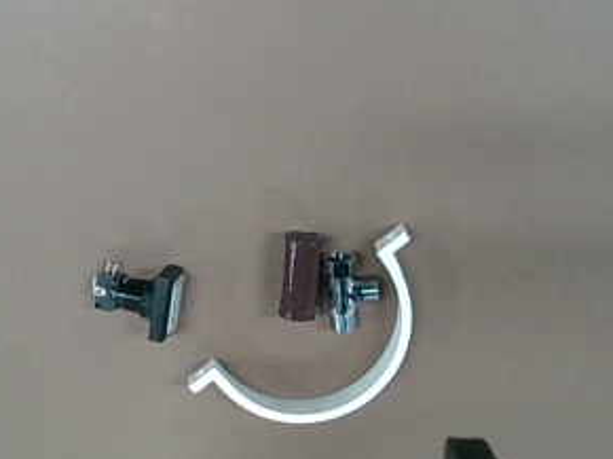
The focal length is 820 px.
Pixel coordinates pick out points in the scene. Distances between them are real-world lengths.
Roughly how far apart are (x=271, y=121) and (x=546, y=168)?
0.205m

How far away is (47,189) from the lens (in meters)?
0.590

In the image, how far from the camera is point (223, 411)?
0.643 meters

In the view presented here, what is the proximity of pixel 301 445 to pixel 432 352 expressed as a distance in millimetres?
126

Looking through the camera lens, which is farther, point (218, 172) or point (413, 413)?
point (413, 413)

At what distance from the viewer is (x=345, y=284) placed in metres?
0.603

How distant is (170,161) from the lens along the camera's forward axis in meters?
0.591

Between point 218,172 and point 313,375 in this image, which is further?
point 313,375

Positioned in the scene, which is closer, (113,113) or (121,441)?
(113,113)

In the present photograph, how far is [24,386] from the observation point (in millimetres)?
628

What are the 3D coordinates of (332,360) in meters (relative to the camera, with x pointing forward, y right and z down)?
(0.637, 0.019, 0.099)

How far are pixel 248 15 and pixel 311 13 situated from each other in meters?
0.045

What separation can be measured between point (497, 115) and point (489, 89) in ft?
0.065

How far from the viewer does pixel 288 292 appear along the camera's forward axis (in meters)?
0.597

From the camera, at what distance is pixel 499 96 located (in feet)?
1.952

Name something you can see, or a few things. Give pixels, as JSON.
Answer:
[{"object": "white ring", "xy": [349, 400]}]

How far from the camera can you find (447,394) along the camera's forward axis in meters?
0.651

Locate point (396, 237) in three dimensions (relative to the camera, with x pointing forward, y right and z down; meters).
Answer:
(0.598, 0.064, 0.005)
